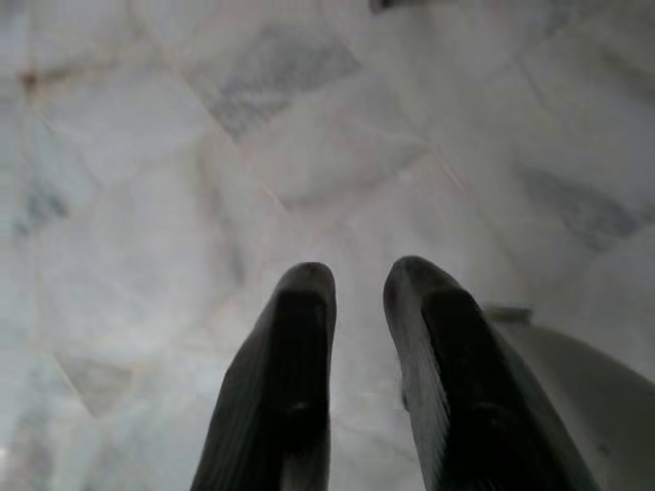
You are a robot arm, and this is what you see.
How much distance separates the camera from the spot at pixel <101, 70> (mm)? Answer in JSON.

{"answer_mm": 779}

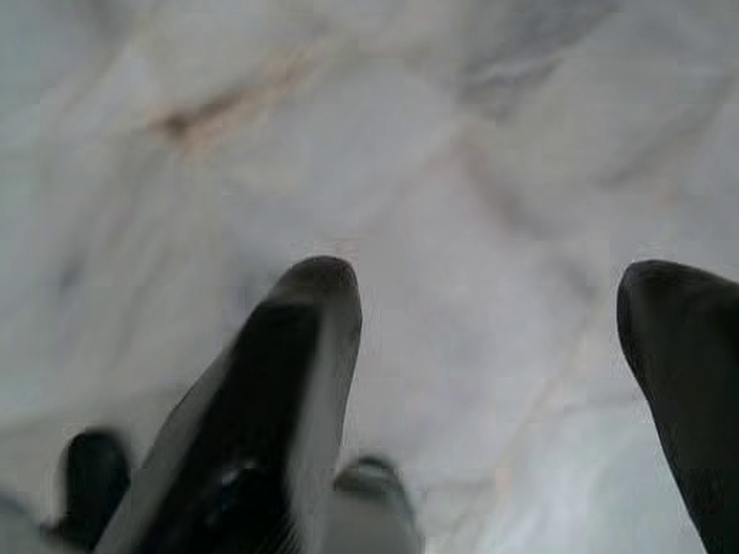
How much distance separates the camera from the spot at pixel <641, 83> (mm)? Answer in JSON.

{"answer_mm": 760}

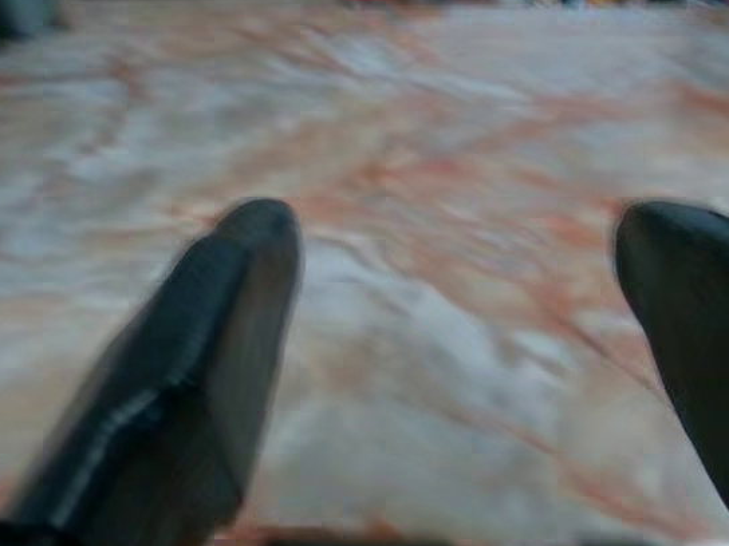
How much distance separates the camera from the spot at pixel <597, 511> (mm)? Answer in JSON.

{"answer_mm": 145}

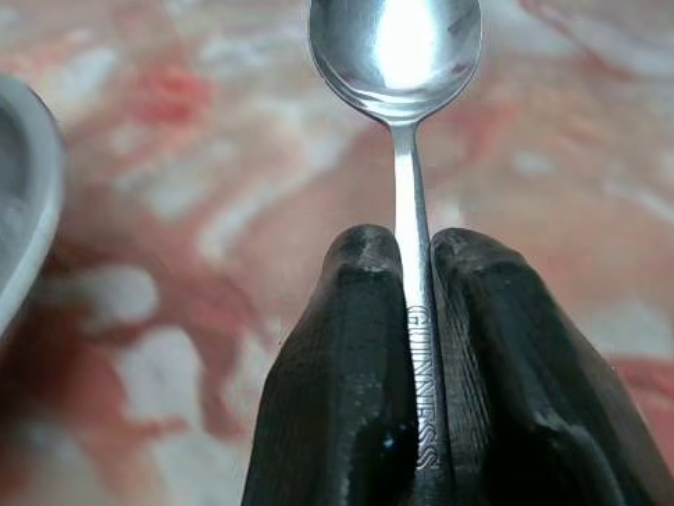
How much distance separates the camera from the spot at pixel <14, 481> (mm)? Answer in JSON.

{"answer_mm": 125}

